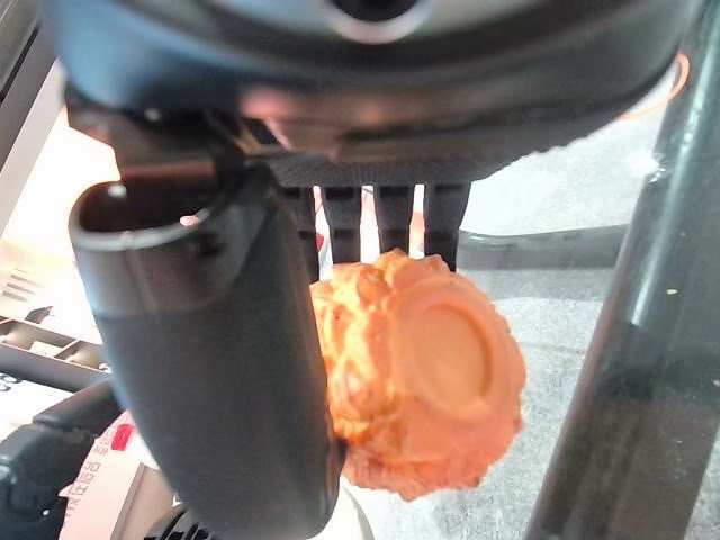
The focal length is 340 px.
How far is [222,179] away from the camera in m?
0.046

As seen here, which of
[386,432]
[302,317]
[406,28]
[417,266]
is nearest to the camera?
[406,28]

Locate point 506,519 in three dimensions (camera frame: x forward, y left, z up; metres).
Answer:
(0.479, -0.212, -0.338)

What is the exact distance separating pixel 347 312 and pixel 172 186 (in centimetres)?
6.3

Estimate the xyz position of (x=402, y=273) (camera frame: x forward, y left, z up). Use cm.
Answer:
(10.5, -1.4, 0.3)

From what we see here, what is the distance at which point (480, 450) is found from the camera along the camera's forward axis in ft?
0.308

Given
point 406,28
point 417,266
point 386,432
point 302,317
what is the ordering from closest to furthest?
point 406,28
point 302,317
point 386,432
point 417,266

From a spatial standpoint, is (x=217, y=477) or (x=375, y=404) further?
(x=375, y=404)

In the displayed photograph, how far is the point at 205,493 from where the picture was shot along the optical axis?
6.4 centimetres

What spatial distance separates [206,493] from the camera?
0.064 metres

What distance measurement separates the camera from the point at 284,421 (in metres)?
0.062

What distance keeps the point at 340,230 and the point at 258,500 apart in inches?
3.85

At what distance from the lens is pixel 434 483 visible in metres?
0.092

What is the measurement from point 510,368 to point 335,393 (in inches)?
2.16

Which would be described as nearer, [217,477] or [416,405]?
[217,477]

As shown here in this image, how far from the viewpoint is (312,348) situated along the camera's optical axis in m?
0.068

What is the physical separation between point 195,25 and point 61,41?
1.9 centimetres

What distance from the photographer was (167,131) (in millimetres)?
46

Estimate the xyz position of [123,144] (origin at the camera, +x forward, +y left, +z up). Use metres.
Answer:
(0.046, 0.032, 0.019)

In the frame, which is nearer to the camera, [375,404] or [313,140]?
[313,140]

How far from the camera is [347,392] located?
0.298 feet

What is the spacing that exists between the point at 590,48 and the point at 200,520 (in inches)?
4.04

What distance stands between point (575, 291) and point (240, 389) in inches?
22.92
